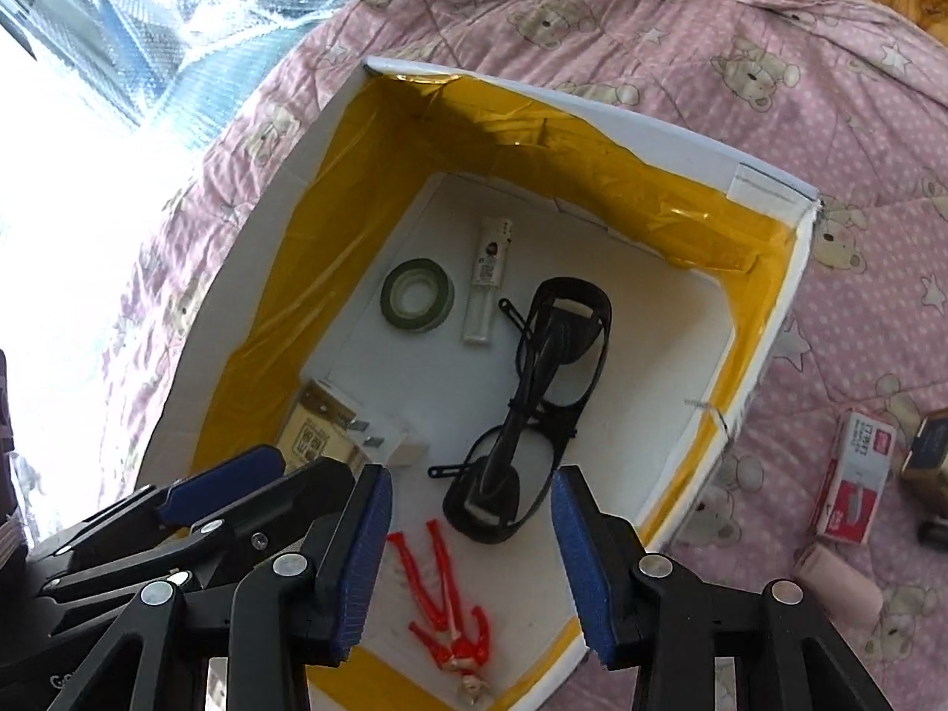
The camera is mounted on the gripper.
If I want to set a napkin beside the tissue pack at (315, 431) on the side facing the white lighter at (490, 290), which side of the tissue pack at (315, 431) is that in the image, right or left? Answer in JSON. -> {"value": "right"}
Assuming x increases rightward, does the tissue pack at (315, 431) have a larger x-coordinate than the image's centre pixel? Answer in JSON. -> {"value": "no"}
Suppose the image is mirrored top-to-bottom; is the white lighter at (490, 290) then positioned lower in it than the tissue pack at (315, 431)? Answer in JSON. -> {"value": "yes"}
